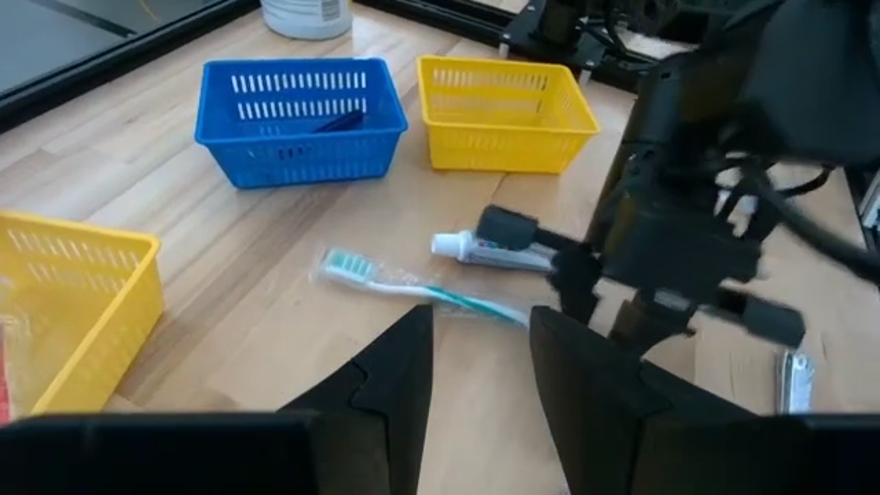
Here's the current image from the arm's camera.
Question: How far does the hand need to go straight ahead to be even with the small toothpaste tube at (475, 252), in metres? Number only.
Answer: 0.210

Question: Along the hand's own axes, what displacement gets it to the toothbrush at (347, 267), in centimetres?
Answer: 7.8 to the left, 6.0 down, 19.0 forward

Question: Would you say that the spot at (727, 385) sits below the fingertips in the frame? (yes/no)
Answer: Yes.

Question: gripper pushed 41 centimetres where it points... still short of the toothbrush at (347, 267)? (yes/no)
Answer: No.

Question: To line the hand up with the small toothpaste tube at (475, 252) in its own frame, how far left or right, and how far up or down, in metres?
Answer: 0.012 to the right, 0.057 down

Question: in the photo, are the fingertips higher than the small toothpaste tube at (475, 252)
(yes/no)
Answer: No.

